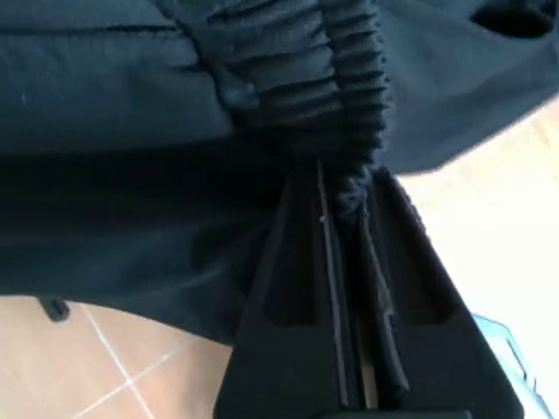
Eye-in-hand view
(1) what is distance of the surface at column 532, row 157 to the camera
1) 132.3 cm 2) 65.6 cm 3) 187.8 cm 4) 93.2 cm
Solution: 1) 132.3 cm
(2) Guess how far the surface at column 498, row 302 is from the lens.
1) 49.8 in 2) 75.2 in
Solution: 1) 49.8 in
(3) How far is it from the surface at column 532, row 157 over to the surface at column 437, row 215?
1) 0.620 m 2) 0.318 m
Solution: 2) 0.318 m
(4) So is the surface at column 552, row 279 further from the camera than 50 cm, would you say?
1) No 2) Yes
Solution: 2) Yes
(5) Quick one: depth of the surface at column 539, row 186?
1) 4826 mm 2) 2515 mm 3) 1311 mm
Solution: 3) 1311 mm
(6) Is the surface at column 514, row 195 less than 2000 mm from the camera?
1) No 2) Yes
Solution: 2) Yes
